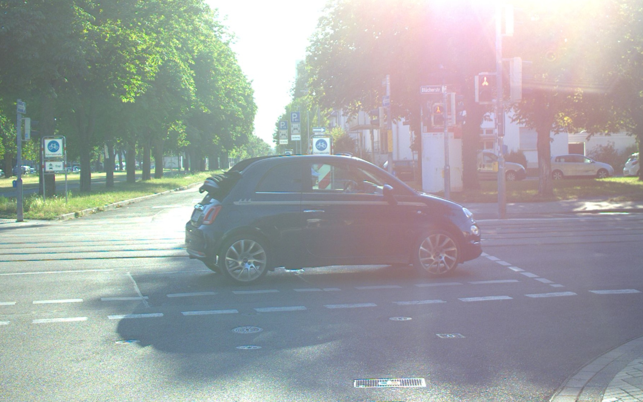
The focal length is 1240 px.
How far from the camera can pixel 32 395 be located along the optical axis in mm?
8176

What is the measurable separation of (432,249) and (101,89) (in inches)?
1801

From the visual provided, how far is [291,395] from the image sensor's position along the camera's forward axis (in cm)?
817

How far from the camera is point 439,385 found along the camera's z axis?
8391 mm

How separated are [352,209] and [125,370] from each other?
5483mm

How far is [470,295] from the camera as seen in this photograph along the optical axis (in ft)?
42.8

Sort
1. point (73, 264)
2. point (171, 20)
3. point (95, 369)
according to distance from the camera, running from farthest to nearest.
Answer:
1. point (171, 20)
2. point (73, 264)
3. point (95, 369)

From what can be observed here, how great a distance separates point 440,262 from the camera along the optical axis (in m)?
14.7

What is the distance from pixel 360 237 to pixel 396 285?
70 centimetres

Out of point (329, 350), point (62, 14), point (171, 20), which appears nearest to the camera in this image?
point (329, 350)

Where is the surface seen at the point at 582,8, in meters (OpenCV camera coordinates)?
(6.83, -5.01, 32.36)

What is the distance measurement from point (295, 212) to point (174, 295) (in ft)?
5.69

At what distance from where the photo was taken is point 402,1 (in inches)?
1719

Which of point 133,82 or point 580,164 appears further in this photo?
point 580,164

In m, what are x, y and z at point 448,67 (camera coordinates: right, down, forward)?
(4.07, -4.25, 39.48)

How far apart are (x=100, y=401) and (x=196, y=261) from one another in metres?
5.83

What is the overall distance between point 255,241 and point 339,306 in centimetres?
196

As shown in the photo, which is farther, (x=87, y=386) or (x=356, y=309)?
(x=356, y=309)

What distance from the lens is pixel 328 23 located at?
56815mm

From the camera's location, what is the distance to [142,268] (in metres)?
16.2

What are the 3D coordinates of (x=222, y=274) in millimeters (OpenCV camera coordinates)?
(-1107, 813, 13790)

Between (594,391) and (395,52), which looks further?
(395,52)

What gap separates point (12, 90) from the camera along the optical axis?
41069 millimetres
